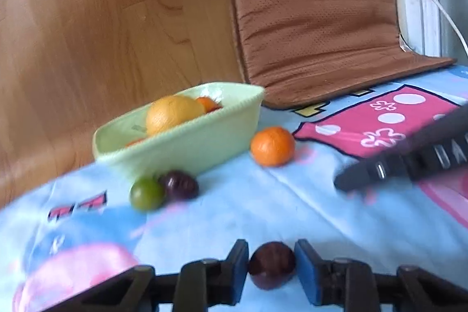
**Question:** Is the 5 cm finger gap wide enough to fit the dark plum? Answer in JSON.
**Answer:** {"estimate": true}

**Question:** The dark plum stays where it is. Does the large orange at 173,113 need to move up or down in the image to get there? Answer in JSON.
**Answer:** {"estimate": "down"}

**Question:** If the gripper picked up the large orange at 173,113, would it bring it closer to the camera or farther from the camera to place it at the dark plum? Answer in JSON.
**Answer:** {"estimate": "closer"}

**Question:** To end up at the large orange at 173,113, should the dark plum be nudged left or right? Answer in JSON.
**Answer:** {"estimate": "left"}

